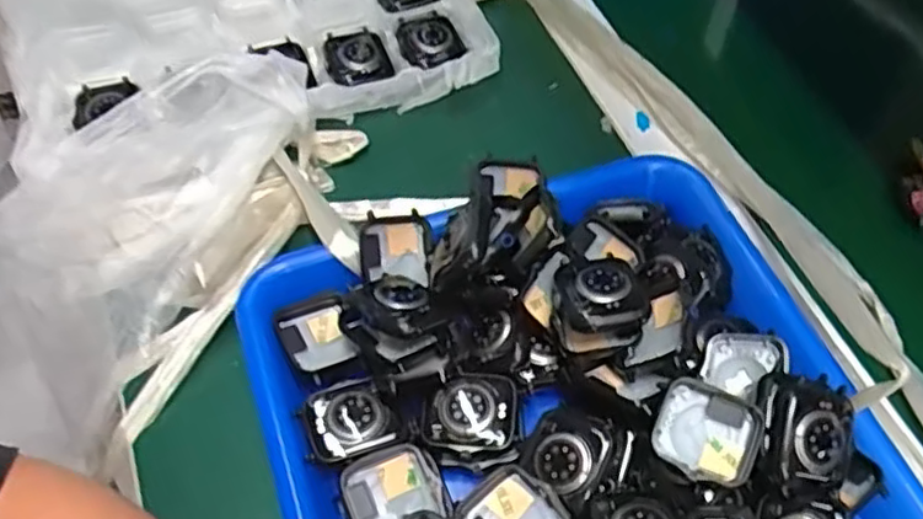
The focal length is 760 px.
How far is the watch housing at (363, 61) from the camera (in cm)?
48.1
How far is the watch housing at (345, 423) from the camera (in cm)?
33.4
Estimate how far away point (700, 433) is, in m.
0.31
